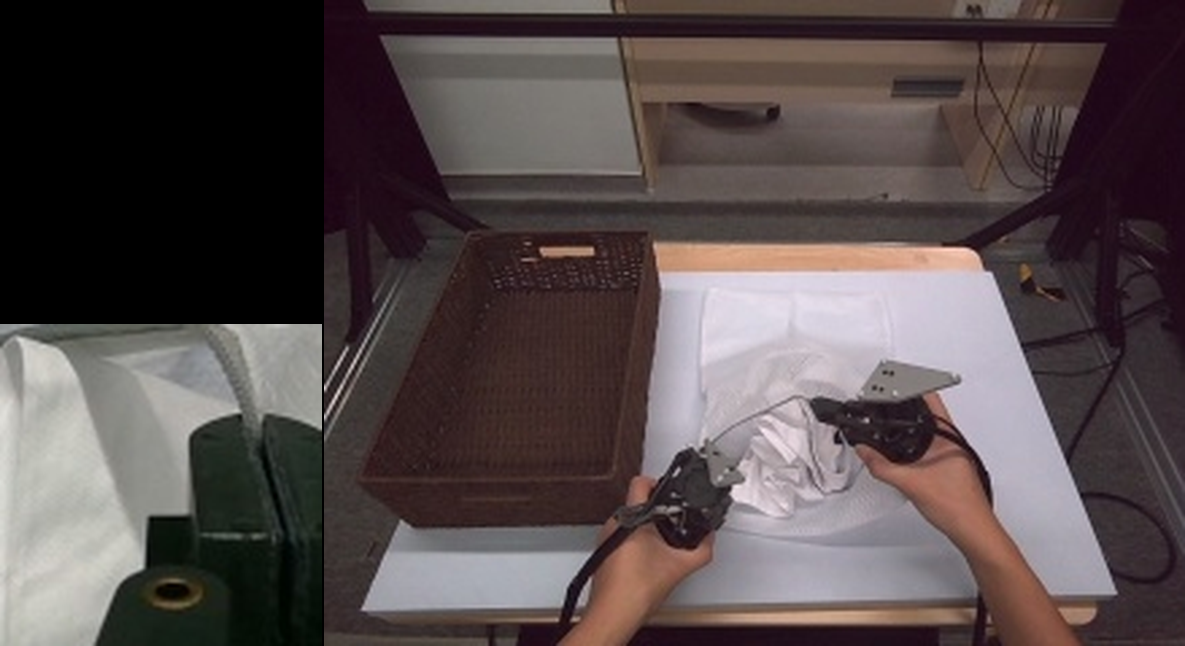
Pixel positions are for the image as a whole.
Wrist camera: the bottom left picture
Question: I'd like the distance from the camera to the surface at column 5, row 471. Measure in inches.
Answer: 5.1 in

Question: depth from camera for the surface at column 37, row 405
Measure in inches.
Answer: 5.2 in

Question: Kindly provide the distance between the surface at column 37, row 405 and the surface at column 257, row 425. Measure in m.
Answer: 0.041 m

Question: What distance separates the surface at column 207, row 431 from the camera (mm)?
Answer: 110 mm

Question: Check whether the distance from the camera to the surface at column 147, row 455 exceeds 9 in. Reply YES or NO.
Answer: NO

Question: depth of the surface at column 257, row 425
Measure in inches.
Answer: 4.5 in

